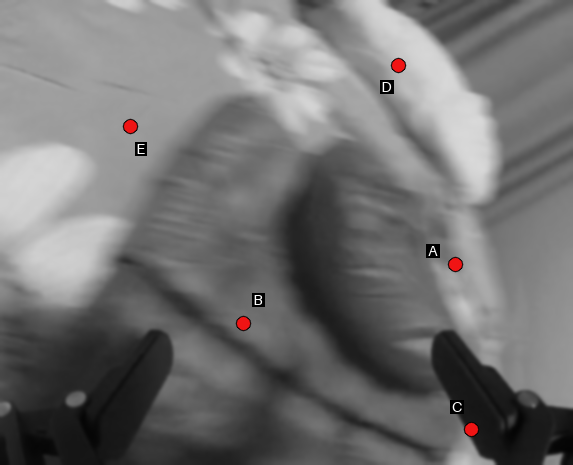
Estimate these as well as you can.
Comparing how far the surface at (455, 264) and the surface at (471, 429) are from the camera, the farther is the surface at (455, 264).
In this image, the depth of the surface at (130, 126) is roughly 20.5 cm.
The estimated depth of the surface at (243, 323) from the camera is 16.6 cm.
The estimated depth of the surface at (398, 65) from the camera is 46.4 cm.
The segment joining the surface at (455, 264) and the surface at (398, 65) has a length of 39.8 cm.
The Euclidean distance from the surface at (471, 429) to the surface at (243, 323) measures 12.8 cm.
